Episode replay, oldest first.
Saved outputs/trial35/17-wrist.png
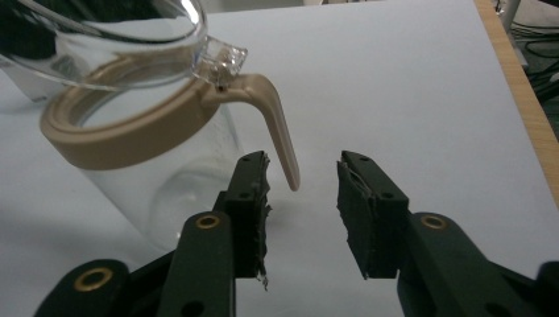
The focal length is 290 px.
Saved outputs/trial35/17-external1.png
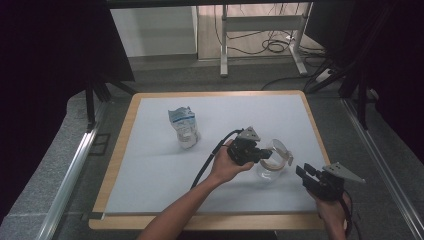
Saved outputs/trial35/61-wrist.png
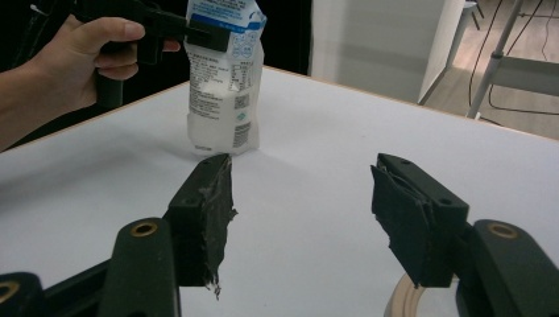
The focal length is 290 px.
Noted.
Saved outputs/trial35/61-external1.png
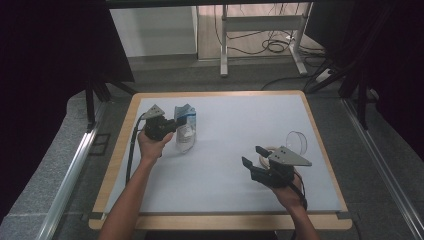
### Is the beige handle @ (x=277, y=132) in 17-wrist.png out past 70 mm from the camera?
yes

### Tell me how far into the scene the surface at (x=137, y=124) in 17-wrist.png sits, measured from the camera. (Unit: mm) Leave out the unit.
107

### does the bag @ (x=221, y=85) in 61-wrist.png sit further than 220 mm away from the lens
yes

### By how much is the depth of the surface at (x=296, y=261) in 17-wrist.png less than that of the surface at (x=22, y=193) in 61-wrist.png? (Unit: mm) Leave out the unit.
149

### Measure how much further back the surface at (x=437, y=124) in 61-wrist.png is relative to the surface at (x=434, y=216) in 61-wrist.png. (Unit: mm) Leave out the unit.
335

